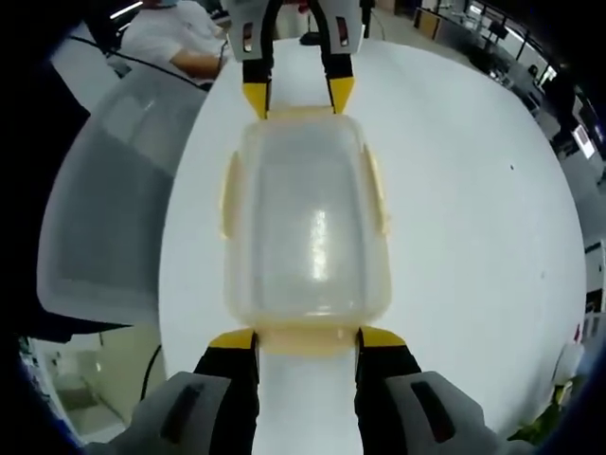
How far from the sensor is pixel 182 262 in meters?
0.20

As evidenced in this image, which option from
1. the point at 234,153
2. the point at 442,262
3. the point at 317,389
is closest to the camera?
the point at 317,389

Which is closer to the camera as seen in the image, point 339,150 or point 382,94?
point 339,150

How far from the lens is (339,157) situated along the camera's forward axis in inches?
7.75

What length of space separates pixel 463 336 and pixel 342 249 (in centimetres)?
18.4

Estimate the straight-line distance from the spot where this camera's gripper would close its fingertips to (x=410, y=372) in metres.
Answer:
0.08

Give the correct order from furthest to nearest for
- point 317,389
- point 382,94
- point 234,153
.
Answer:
point 382,94 > point 234,153 > point 317,389

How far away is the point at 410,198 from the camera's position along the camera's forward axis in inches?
8.13

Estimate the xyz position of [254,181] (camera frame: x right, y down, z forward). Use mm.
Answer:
(-52, -53, 194)

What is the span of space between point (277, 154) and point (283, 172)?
2.5 centimetres

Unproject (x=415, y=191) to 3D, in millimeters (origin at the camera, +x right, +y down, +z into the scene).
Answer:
(128, -49, 208)

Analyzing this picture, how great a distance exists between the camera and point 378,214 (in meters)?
0.18

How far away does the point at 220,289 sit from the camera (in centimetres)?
19.1

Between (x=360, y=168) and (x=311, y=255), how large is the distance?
10.4cm

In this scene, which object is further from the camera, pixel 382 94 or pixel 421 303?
pixel 382 94

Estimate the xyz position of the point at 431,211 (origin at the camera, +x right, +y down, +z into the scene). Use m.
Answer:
(0.145, -0.026, 0.200)

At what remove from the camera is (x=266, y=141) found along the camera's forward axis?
20.7 centimetres

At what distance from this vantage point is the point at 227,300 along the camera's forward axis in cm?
18.7

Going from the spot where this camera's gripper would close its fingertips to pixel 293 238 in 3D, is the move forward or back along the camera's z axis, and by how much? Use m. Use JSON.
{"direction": "forward", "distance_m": 0.044}

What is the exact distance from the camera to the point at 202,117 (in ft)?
0.90

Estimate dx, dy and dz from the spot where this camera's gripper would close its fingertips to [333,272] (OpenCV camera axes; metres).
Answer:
(0.011, -0.024, 0.033)

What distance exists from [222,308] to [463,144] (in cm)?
41.2

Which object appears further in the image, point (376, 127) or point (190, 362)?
point (376, 127)

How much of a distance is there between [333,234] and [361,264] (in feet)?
0.12

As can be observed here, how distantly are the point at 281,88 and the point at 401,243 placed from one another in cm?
30.8

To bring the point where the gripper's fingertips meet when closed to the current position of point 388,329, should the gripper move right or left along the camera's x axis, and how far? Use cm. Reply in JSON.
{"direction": "right", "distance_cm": 7.0}

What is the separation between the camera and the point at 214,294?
190 mm
